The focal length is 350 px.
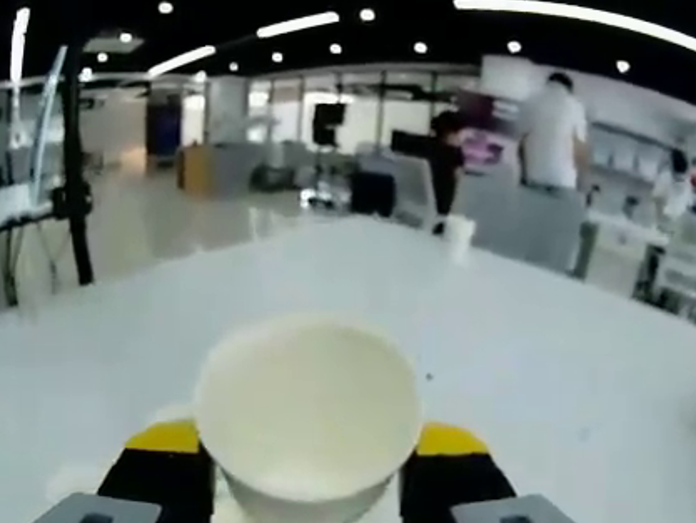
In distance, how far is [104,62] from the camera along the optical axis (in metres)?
4.236

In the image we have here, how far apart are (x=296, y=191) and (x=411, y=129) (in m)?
2.186

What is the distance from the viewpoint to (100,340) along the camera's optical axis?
1.169 feet

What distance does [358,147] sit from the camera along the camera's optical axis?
18.762 ft

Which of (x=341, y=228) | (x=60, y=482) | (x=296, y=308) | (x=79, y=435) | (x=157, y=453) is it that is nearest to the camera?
(x=157, y=453)

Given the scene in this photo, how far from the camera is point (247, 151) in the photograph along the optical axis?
5222 mm

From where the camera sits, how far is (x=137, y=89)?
4735 mm

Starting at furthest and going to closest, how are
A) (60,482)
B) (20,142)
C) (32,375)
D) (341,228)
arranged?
1. (20,142)
2. (341,228)
3. (32,375)
4. (60,482)

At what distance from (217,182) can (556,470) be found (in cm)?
535.3

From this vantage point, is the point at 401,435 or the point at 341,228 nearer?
the point at 401,435

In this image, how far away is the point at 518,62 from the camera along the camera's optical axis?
3.992 m

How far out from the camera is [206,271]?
596 mm

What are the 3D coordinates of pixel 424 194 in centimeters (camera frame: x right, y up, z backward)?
(48.2, 41.1, -213.6)

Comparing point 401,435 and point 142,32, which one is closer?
point 401,435

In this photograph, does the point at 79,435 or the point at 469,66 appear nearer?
the point at 79,435

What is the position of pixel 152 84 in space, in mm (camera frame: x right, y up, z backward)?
(-3218, 3069, -4792)

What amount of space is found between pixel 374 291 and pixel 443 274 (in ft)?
0.618

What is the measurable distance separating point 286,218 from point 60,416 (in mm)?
4141

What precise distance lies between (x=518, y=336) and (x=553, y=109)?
201.0cm

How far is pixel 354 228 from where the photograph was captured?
0.976 meters

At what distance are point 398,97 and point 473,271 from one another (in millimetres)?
5367

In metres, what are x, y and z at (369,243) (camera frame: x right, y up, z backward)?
(0.053, 0.044, -0.856)

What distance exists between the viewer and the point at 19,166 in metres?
3.720
